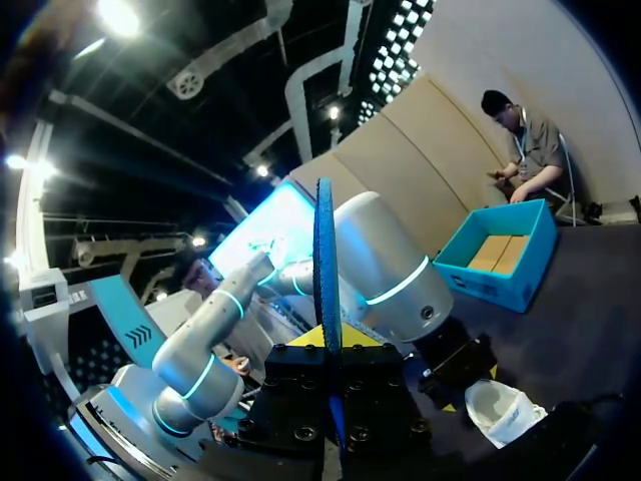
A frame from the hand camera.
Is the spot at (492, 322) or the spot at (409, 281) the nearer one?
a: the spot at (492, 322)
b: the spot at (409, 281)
b: the spot at (409, 281)

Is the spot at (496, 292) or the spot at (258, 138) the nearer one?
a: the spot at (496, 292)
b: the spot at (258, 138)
a: the spot at (496, 292)

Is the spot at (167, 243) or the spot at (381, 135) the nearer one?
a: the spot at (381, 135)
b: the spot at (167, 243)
a: the spot at (381, 135)

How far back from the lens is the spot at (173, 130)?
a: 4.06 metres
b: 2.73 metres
b: 2.73 metres

